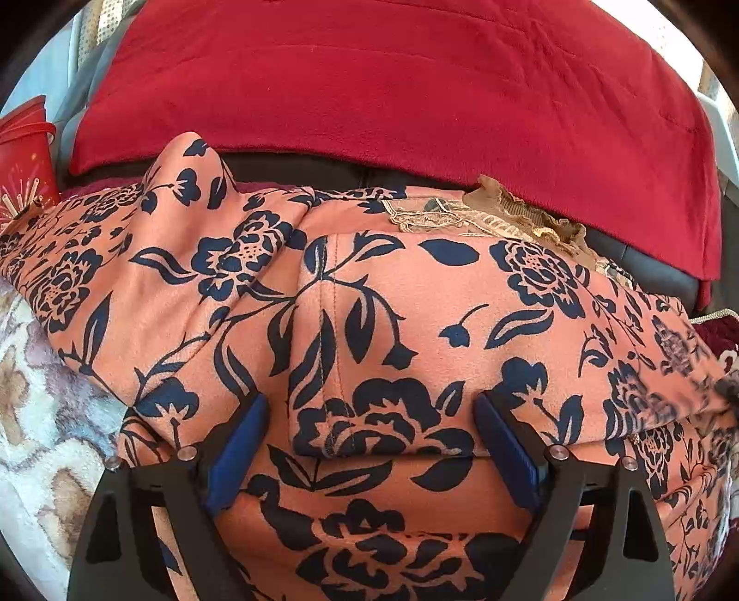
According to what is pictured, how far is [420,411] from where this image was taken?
9.9cm

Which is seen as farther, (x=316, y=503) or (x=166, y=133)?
(x=166, y=133)

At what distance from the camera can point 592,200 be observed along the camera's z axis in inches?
8.97

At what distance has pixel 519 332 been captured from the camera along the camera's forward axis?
0.368 ft

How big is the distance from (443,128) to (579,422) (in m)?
0.27

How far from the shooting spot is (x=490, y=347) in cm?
11.0

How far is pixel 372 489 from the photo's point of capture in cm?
8.8

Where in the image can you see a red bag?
(26, 153)

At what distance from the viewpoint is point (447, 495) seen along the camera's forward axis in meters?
0.08

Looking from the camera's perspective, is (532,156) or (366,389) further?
(532,156)

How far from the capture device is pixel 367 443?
94 millimetres

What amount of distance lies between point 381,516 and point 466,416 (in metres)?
0.05

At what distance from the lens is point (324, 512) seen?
0.08 meters

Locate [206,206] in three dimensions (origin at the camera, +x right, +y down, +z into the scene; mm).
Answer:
(-103, -70, 149)

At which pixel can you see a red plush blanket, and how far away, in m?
[393,83], 0.216 m

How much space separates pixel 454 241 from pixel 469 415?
0.08 meters

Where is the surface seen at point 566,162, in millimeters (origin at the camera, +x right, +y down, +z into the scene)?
(216, -168, 221)

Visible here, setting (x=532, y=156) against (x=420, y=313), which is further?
(x=532, y=156)

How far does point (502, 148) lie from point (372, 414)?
0.28 metres
